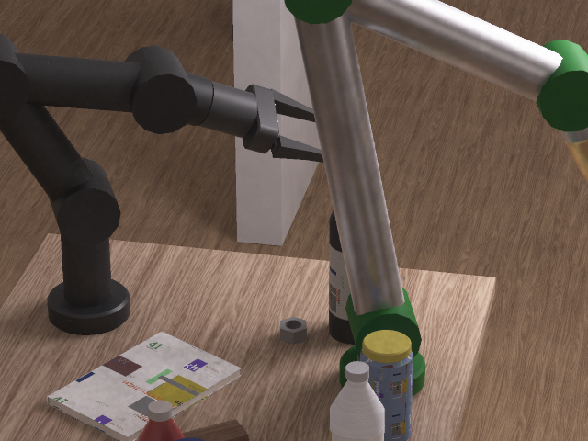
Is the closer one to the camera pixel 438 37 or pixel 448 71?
pixel 438 37

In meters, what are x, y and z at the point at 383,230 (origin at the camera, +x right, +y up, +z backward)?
(0.121, -0.013, -3.106)

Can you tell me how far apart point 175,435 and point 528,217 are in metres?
2.37

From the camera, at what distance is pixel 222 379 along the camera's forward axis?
3.23 metres

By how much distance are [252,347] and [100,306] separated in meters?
0.23

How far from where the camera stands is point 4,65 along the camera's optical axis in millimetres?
3141

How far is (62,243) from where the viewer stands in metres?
3.34

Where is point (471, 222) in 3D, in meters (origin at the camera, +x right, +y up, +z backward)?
(0.398, -0.005, -5.148)

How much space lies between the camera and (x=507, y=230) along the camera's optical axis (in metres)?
5.12

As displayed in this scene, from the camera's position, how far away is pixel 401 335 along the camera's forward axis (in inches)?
120.96

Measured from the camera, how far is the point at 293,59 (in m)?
4.98

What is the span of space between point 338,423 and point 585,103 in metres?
0.56

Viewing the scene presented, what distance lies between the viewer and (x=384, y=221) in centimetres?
310.4

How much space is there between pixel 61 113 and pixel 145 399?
254.2cm

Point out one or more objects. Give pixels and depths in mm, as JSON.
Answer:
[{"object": "bottle", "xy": [356, 408], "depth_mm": 2888}, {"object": "jar", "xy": [391, 379], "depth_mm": 3047}]

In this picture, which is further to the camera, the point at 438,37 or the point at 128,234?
the point at 128,234

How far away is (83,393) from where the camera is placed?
3.20 metres
